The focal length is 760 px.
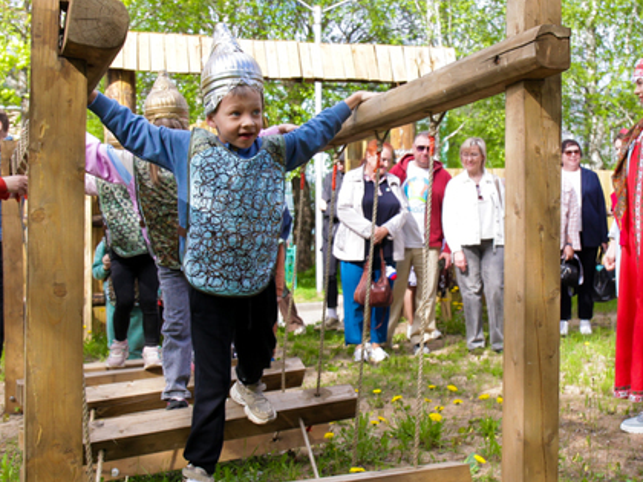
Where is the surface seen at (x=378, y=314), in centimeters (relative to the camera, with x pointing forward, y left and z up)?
(699, -54, -68)

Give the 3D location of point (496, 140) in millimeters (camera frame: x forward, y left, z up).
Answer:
(27509, -6467, 3718)

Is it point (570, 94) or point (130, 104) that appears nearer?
point (130, 104)

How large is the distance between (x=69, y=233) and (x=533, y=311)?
1.24 m

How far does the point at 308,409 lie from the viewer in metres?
3.36

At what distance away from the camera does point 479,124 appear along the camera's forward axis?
82.2 ft

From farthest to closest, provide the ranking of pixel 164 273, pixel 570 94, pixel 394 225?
pixel 570 94 → pixel 394 225 → pixel 164 273

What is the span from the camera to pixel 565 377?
17.2 ft

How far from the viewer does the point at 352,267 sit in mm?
6862

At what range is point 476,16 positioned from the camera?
920 inches

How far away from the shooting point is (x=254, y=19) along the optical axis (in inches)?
910

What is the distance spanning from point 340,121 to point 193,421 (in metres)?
1.32

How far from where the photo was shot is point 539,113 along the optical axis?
6.88 ft

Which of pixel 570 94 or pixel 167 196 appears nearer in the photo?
pixel 167 196

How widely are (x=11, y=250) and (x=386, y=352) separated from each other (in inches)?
129

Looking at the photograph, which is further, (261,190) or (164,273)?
(164,273)

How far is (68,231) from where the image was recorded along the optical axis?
72.4 inches

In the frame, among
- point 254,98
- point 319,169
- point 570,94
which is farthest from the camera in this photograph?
point 570,94

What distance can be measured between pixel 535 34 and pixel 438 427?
2474 mm

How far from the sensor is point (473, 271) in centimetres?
676

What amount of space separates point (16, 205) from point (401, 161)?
13.2ft

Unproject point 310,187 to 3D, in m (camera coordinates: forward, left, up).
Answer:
(18.69, 0.25, 1.30)

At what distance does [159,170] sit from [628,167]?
253 centimetres
